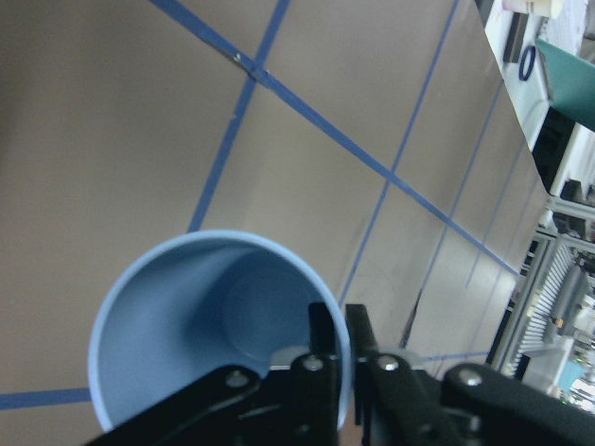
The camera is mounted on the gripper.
Tell me the distance from the viewpoint to the point at (464, 80). Give it in centimetres. Leave out the unit.
57.5
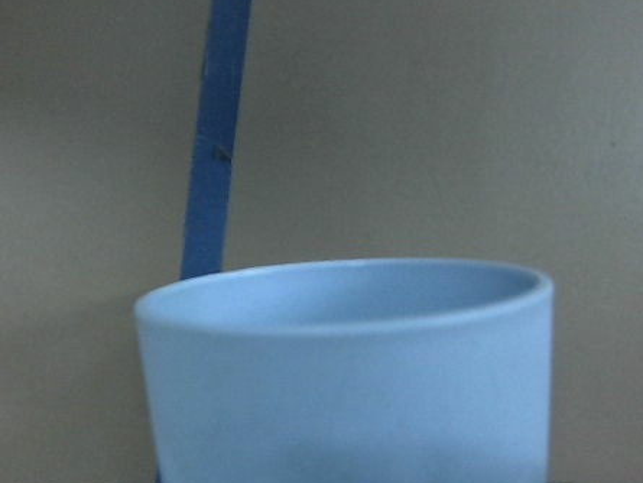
Tell me the distance from the viewpoint to the point at (220, 198). Give it in centimetres. Leave out the unit.
17.0
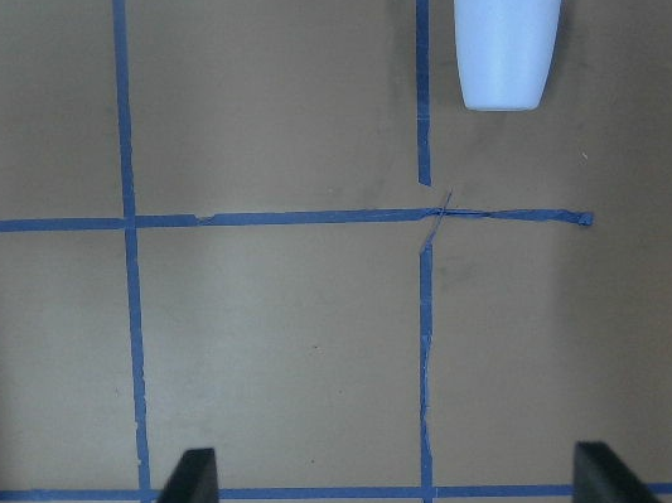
Tell me the distance from the viewpoint to the point at (303, 82). Give it in centimetres. Leave out the unit.
46.4
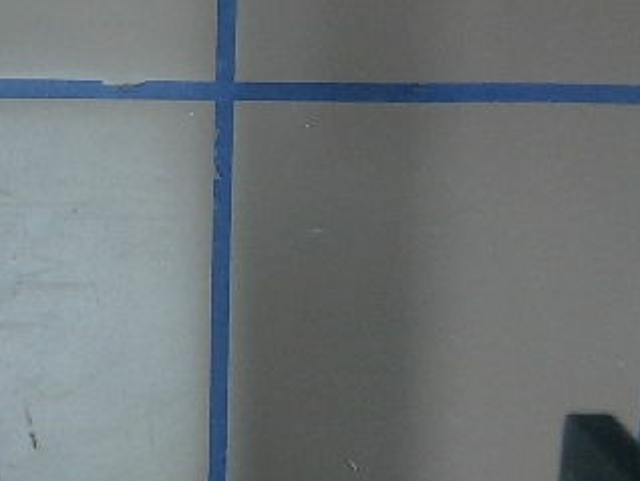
Tell me the distance from the viewpoint to the point at (200, 333). Give it in centimetres. Leave out the unit.
50.5
